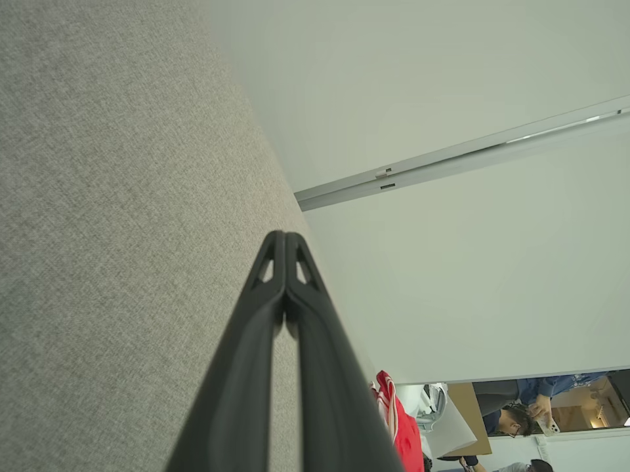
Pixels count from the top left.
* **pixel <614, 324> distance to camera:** 103.7 cm
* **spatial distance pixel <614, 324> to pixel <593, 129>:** 68.0 cm
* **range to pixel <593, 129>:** 68.8 cm
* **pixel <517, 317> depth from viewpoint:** 105.1 cm
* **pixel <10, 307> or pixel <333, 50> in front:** pixel <10, 307>
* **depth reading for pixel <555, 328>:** 106.5 cm
